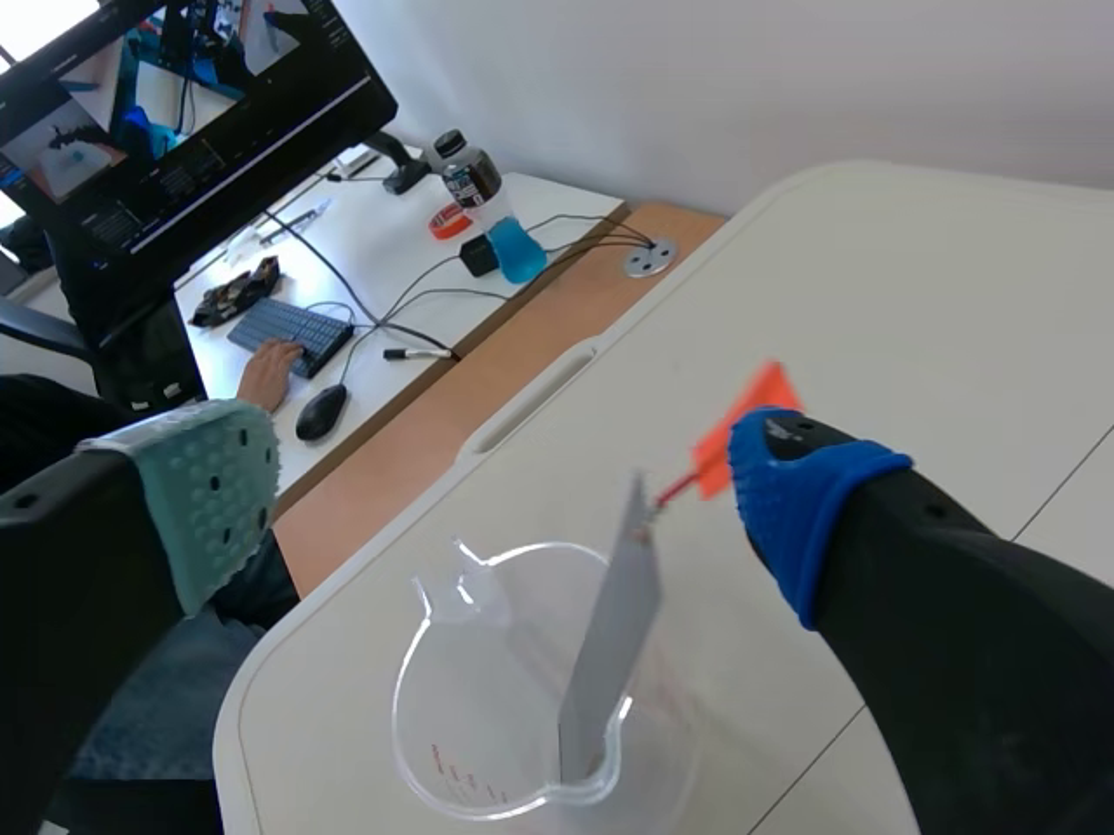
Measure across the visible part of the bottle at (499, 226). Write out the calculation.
Actual size: about 23.2 cm
Edge pixels: (446, 133), (530, 279)
Apparent size = sqrt((530 - 446)^2 + (279 - 133)^2) = 168 px
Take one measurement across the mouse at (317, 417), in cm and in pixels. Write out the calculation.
Actual size: about 9.4 cm
Edge pixels: (298, 437), (345, 390)
Apparent size = sqrt((345 - 298)^2 + (437 - 390)^2) = 66 px
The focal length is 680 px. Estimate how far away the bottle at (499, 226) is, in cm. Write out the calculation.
Depth = focal length * actual size / apparent size = 680 * 23.2 / 168 = 93.9 cm
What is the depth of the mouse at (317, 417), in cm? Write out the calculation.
Depth = focal length * actual size / apparent size = 680 * 9.4 / 66 = 96.8 cm
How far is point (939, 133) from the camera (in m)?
0.579
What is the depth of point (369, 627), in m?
0.388
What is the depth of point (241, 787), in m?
0.347
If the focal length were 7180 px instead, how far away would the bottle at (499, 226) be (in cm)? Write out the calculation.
Depth = focal length * actual size / apparent size = 7180 * 23.2 / 168 = 991.5 cm
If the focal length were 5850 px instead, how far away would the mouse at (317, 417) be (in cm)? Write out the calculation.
Depth = focal length * actual size / apparent size = 5850 * 9.4 / 66 = 833.2 cm
